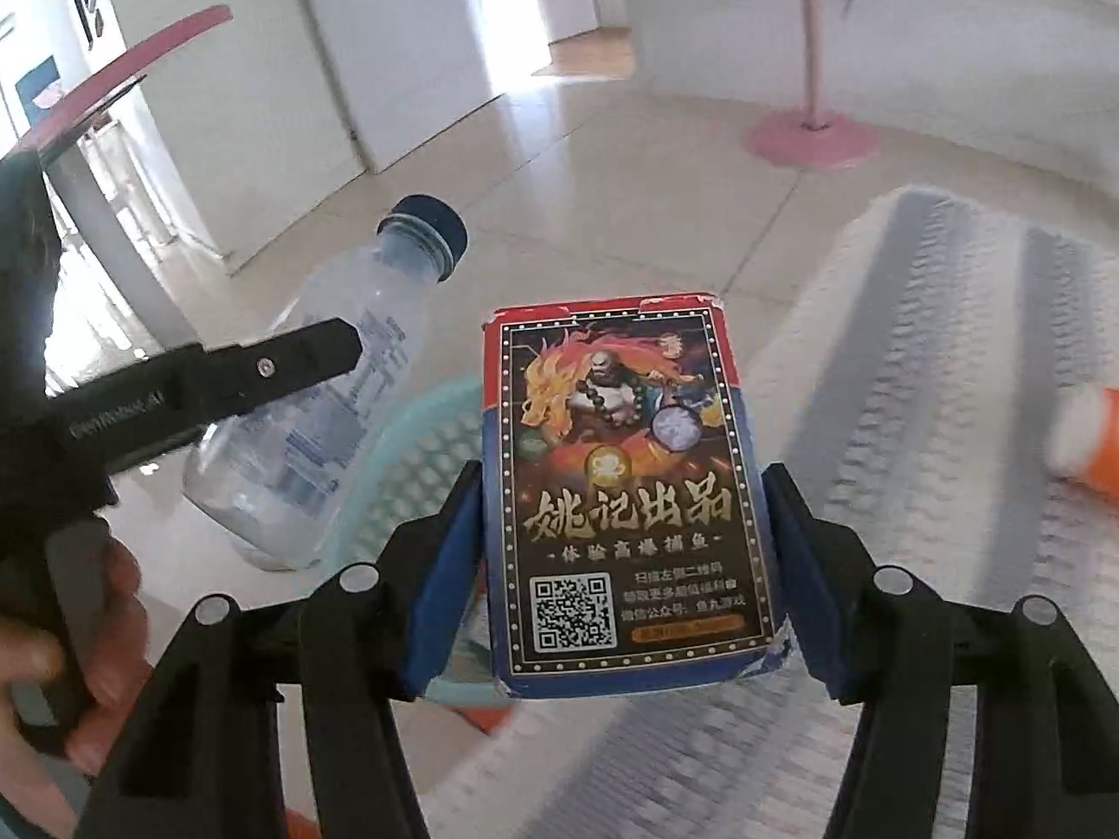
Q: Give me the width of the card box, please.
A: Roughly 56 millimeters.
